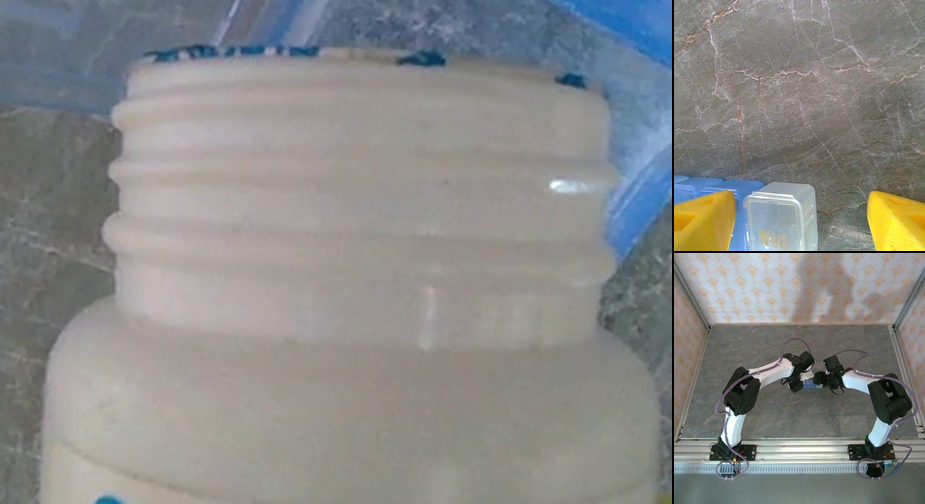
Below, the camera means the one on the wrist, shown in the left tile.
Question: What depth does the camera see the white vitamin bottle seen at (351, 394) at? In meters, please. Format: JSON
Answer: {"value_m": 0.055}

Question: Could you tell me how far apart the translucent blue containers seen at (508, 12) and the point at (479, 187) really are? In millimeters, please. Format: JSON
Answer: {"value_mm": 44}

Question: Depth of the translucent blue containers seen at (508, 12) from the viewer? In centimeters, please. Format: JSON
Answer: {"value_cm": 9.5}

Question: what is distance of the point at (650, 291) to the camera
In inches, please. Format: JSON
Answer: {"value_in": 4.2}

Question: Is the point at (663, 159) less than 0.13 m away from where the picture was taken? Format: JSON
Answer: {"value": true}

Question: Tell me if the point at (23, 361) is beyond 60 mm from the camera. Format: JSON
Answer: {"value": true}

